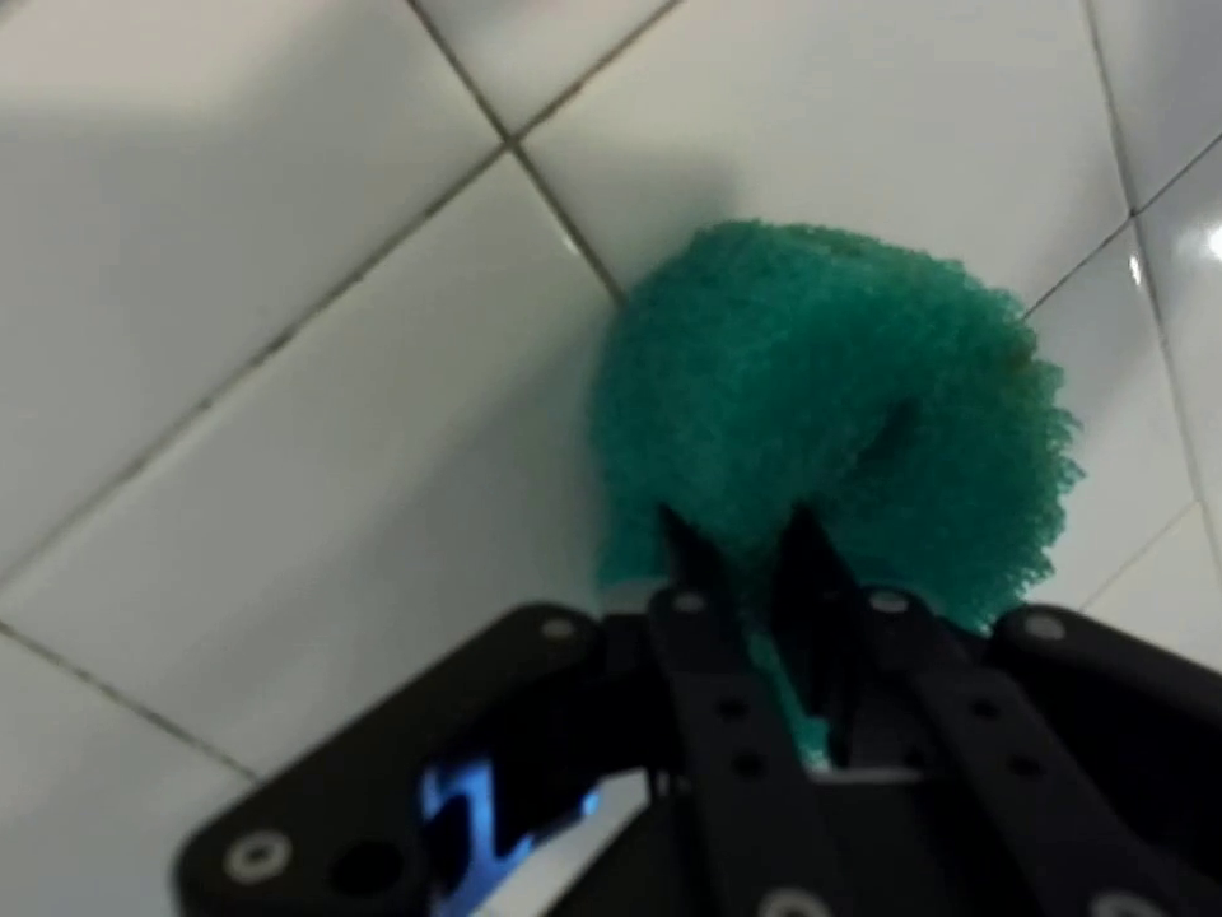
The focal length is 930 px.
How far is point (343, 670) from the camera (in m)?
0.180
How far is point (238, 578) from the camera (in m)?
0.163
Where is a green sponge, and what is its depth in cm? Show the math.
Pixel: (825, 380)
Edges: (595, 397), (1067, 446)
Size in pixels = √((1067 − 595)² + (446 − 397)²) = 475 px
True size ≈ 8.2 cm
Depth = focal length × true size ÷ size in pixels = 930 × 8.2 ÷ 475 = 16.1 cm
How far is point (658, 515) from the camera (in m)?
0.159
